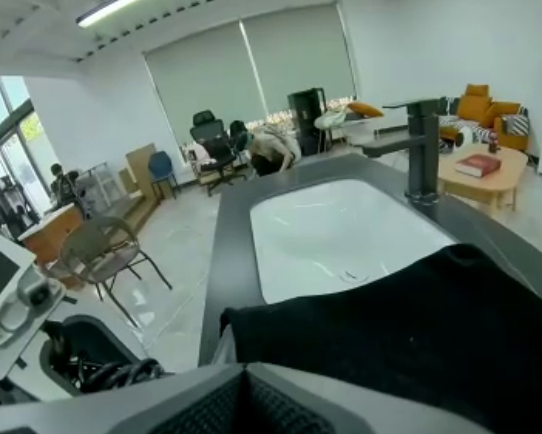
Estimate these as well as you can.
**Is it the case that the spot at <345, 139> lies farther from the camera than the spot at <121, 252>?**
Yes

